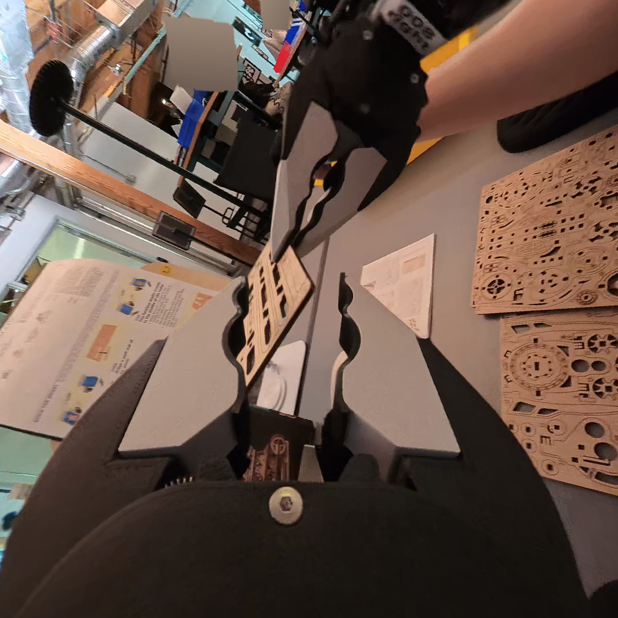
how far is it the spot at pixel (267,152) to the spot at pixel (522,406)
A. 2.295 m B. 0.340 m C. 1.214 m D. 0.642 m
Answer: C.
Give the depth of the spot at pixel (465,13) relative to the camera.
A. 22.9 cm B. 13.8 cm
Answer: B.
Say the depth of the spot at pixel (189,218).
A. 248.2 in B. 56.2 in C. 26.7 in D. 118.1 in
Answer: D.
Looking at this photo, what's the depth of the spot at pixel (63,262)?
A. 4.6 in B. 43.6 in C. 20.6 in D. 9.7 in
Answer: C.
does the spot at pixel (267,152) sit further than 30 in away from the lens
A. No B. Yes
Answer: B.
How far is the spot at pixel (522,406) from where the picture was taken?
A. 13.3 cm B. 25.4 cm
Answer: B.
